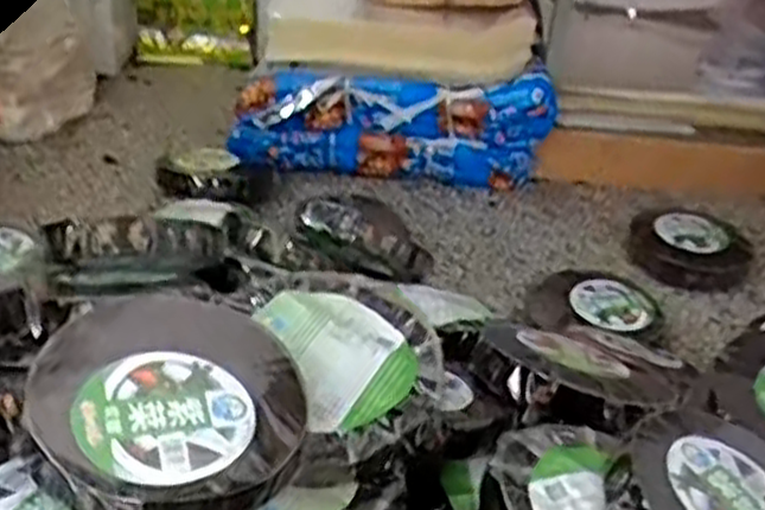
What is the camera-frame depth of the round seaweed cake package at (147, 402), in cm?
63.4
